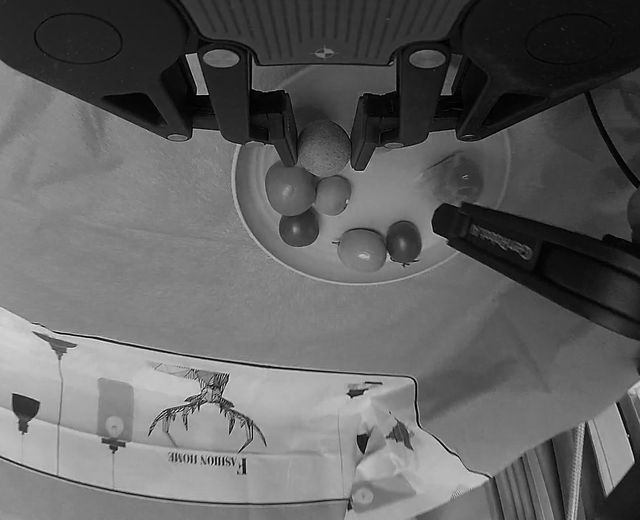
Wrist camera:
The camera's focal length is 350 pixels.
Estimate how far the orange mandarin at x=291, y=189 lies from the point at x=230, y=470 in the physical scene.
463 mm or so.

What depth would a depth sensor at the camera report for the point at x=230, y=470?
That's 462 mm.

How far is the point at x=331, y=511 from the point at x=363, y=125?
It's about 589 mm.

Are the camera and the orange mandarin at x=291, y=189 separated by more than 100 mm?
Yes

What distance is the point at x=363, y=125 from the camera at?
Maybe 96 mm.

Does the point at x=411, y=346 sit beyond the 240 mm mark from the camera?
Yes

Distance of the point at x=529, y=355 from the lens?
Depth: 308 mm.

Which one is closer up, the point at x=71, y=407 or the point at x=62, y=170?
Should be the point at x=62, y=170.

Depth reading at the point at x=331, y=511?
About 470 mm.

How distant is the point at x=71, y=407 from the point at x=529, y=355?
About 618 mm.

